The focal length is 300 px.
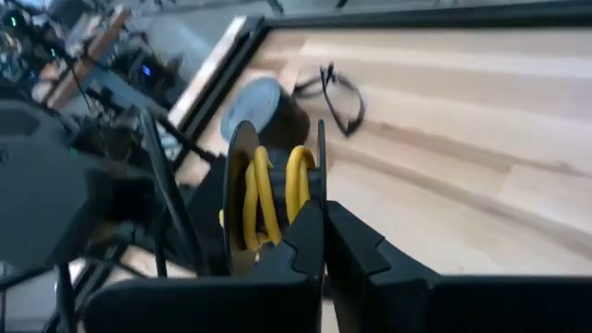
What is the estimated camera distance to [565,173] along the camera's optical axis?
238mm

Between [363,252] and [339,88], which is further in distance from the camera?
[339,88]

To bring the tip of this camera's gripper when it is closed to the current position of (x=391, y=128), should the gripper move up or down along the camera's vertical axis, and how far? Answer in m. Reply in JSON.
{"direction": "up", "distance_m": 0.061}

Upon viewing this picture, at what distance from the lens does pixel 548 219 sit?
231 mm

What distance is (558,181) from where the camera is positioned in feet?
0.78

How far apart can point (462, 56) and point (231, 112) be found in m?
0.30

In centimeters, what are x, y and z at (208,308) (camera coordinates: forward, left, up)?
(3.4, 1.0, -1.7)

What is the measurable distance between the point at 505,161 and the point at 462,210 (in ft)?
0.19

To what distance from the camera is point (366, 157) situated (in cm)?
35.3

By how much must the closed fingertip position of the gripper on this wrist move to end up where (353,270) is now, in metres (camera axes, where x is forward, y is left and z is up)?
(-0.041, -0.003, -0.006)

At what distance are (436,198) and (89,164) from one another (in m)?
0.28

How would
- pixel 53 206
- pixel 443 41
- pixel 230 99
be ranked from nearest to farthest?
1. pixel 53 206
2. pixel 443 41
3. pixel 230 99

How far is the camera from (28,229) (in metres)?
0.14

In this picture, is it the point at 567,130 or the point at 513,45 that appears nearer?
the point at 567,130

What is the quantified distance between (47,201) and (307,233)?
14.3 cm

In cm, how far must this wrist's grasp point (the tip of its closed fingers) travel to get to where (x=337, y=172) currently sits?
26.2

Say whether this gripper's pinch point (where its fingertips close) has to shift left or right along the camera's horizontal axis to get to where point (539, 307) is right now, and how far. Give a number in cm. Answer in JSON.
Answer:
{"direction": "right", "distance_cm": 1.8}

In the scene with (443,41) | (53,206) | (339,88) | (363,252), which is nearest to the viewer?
(363,252)

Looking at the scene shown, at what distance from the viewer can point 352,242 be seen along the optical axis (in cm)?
7.2

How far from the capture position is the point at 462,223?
0.26m

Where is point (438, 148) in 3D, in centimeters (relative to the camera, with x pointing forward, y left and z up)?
(30.7, -14.8, 1.6)

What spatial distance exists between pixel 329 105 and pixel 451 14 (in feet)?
0.59

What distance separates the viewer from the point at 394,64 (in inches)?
15.41

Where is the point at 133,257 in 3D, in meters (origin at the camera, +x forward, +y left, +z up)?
(0.539, 0.291, -0.169)

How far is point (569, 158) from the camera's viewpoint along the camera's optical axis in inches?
9.48

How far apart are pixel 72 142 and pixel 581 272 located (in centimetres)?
37.3

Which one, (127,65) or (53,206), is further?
(127,65)
